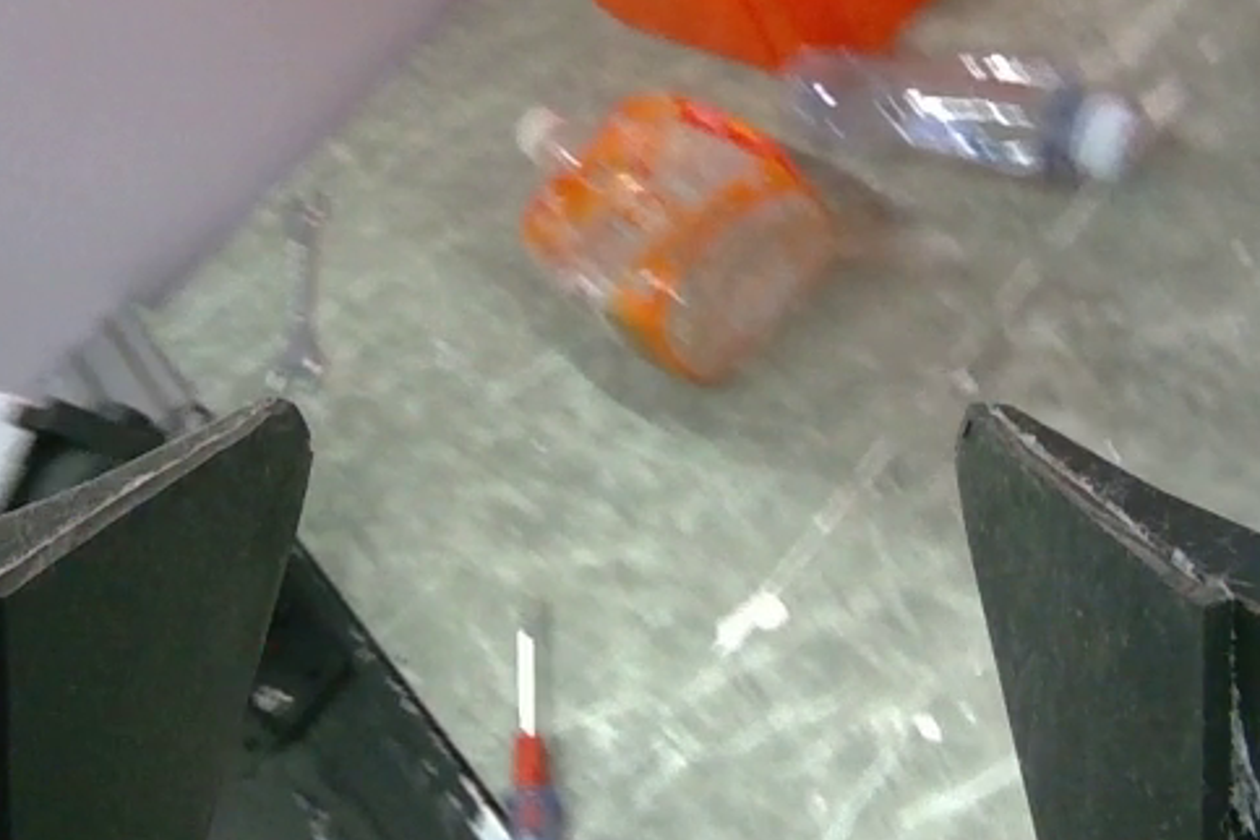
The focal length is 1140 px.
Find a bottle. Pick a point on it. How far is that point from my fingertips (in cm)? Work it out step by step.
Where the fingertips would meet: at (631, 427), depth ~ 14.9 cm
Bottle: at (682, 236), depth ~ 50.3 cm
Ahead = object depth - fingertip depth = 50.3 - 14.9 = 35.4 cm
Right of the fingertips ~ 0.9 cm
Down from the fingertips ~ -4.0 cm
Total distance = sqrt(ahead**2 + right**2 + down**2) = sqrt(35.4**2 + 0.9**2 + (-4.0)**2) = 35.6 cm
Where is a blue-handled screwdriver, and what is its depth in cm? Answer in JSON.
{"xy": [536, 810], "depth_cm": 43.5}
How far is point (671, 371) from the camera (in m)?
0.521
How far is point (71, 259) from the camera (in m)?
0.746
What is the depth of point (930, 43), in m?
0.601
